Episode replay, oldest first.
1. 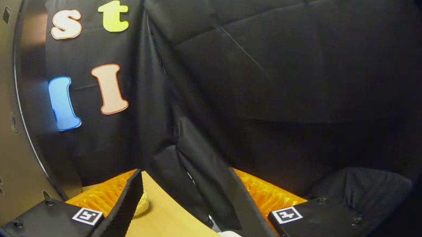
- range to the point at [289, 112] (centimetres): 48.1
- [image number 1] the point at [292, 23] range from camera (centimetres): 36.7
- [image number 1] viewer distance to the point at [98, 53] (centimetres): 74.4
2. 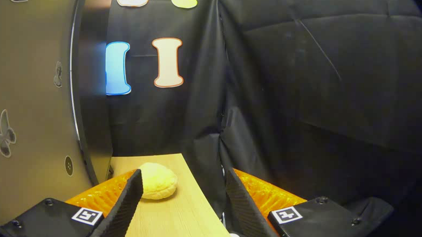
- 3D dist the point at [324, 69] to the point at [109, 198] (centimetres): 55.8
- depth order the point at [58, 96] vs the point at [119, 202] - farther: point at [58, 96]
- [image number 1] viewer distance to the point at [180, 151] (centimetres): 102.7
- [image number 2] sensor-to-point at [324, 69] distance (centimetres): 41.0
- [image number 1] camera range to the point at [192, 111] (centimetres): 92.2
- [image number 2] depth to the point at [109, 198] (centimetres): 9.0
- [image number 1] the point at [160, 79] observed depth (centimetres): 98.0
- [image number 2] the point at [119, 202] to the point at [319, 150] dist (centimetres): 57.5
